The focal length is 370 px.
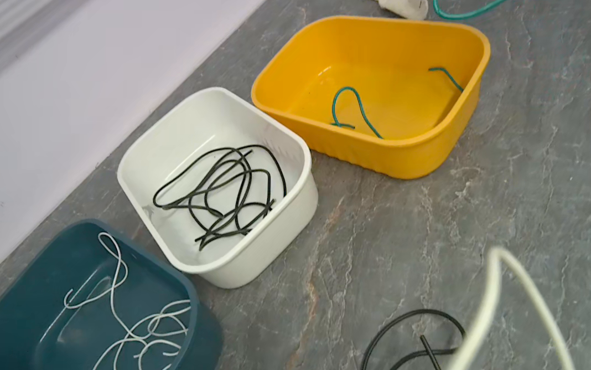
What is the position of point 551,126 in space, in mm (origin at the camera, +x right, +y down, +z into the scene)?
(247, -52, 352)

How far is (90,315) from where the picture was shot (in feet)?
1.374

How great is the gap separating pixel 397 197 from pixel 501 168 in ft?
0.323

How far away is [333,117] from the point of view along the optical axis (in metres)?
0.449

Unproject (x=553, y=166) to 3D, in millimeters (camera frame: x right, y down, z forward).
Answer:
(232, -15, 329)

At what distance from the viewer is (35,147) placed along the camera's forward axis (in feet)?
1.879

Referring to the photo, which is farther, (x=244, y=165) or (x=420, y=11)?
(x=420, y=11)

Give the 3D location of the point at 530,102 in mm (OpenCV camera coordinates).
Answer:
(241, -78, 376)

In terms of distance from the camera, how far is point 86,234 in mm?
426

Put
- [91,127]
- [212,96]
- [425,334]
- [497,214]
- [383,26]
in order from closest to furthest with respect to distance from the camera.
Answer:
[425,334]
[497,214]
[383,26]
[212,96]
[91,127]

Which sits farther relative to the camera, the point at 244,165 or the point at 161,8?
the point at 161,8

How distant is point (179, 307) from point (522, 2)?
1.743ft

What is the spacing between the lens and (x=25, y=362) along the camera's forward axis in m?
0.395

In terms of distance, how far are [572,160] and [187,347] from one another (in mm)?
356

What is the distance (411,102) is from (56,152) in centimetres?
53.3

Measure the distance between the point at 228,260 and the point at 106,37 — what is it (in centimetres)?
46.0

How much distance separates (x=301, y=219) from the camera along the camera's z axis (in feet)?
1.199

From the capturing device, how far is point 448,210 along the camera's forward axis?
1.118 feet

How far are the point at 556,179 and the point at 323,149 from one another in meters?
0.223

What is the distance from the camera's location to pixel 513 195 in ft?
1.068

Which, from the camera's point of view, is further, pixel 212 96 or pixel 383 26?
pixel 212 96

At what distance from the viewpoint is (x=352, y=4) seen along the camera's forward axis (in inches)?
24.18

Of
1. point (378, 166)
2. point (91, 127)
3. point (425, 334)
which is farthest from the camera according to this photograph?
point (91, 127)
